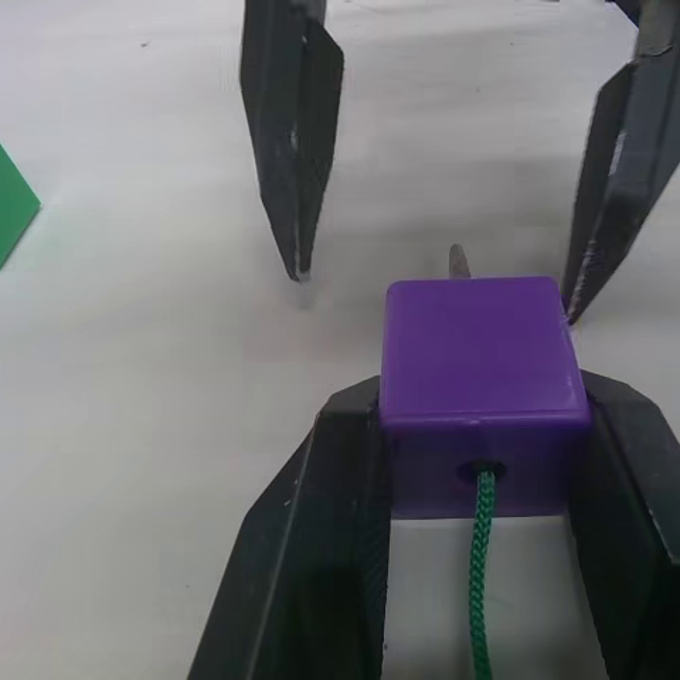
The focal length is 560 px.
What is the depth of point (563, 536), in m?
0.089
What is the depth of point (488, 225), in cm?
14.3
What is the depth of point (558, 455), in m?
0.079
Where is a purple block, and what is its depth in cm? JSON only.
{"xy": [483, 383], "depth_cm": 7.8}
